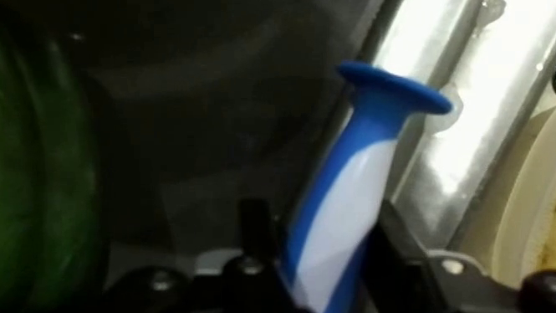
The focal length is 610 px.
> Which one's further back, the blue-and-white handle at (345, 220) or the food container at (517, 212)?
the food container
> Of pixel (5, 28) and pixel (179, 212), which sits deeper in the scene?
pixel (179, 212)
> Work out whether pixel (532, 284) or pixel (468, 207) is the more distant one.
pixel (468, 207)
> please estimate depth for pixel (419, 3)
around 17.2cm
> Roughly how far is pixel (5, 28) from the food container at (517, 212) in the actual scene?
around 20.9cm
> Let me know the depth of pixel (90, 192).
around 14.6cm
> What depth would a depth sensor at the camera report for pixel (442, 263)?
around 13.5cm
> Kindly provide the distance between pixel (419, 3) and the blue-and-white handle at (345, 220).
around 6.4cm
